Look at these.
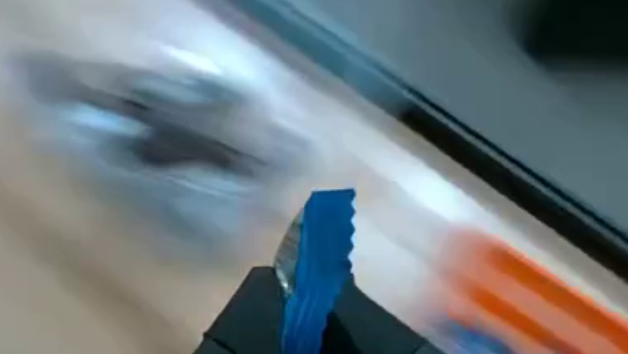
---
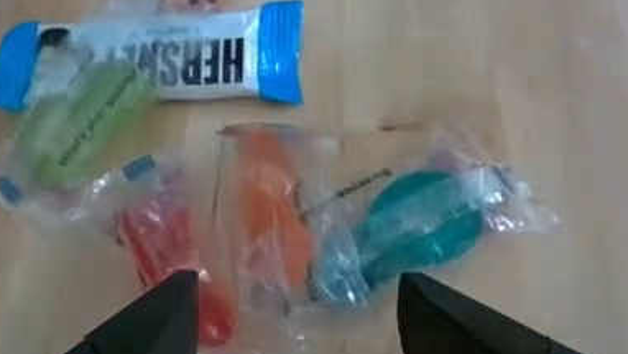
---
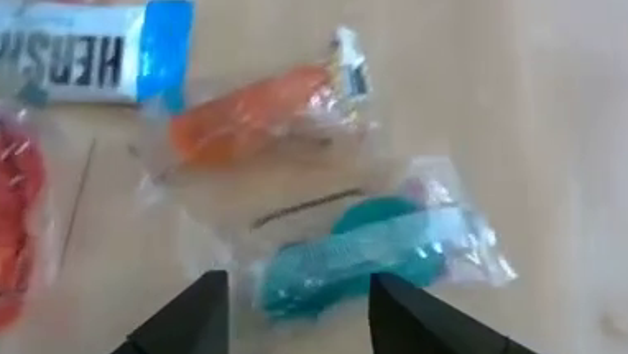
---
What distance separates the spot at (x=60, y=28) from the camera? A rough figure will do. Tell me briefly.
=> I'd say 5 inches.
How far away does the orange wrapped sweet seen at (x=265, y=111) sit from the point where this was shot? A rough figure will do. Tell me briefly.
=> About 5 inches from the camera.
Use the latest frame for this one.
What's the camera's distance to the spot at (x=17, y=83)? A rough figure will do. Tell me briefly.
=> Approximately 5 inches.
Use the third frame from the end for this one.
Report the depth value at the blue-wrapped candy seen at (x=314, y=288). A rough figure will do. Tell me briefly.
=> About 4 inches from the camera.
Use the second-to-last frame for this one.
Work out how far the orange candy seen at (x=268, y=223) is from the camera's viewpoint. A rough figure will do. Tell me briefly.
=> Maybe 5 inches.
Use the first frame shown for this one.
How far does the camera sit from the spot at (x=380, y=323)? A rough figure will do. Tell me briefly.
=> 3 inches from the camera.
